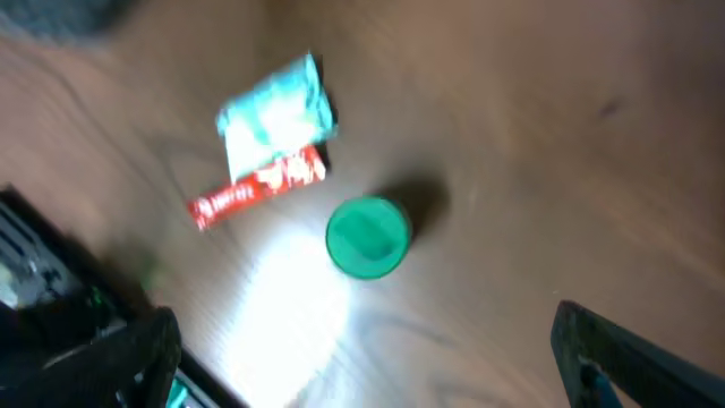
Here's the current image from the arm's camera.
How far into the scene is the tub @ (x=367, y=237), counting from the camera?
Answer:
28.5 cm.
Report the depth value at the spot at (x=203, y=296).
Answer:
40.9 cm.
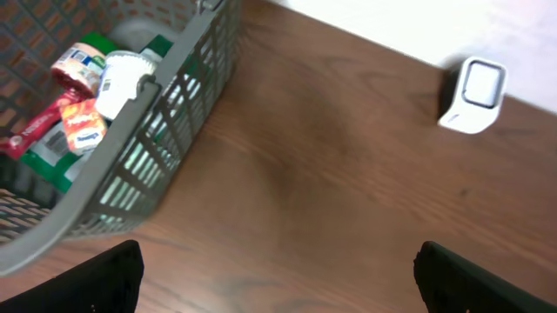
How far into the scene is the spot at (x=436, y=74), counting from the camera?
Answer:
62.0 cm.
Report the depth value at the spot at (x=430, y=32).
Answer:
56.1 cm.
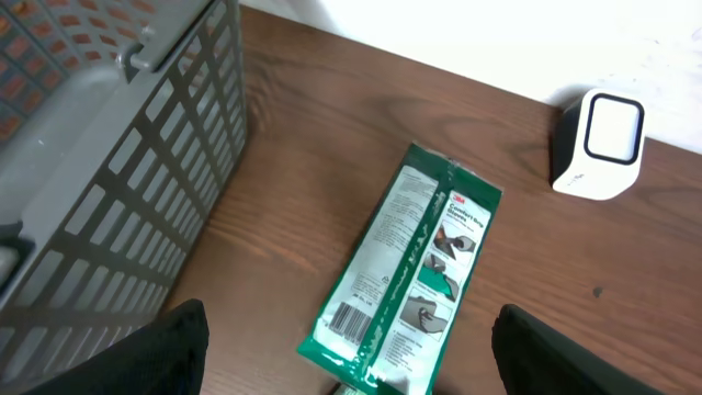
How far into the scene is the spot at (x=233, y=312), counting from the camera?
Answer:
38.5 cm.
Report the depth value at the barcode @ (x=350, y=319).
Answer:
36.5 cm.
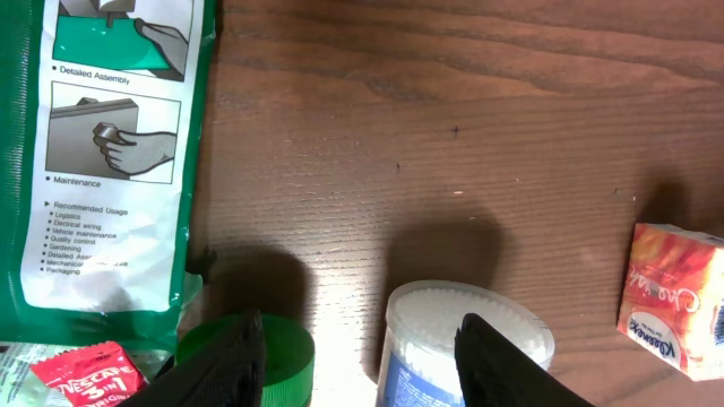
How far into the scene is the green packet @ (x=113, y=135), counting from the camera?
Answer:
16.2 cm.
Report the depth value at the spot at (x=209, y=219).
Answer:
19.8 cm.
